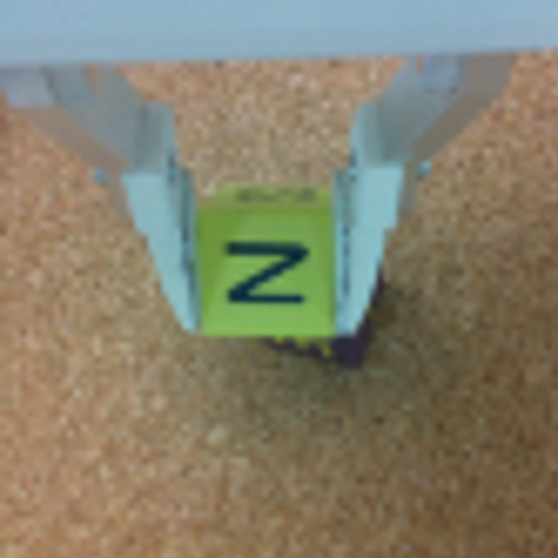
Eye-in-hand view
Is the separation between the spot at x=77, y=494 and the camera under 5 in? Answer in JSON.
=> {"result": false}
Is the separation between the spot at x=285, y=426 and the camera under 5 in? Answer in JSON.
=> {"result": false}
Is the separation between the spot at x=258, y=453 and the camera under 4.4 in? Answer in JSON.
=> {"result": false}
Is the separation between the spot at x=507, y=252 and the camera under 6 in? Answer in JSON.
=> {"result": false}
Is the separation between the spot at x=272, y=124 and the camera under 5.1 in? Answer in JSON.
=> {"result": false}
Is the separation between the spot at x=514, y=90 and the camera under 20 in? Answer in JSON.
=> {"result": true}
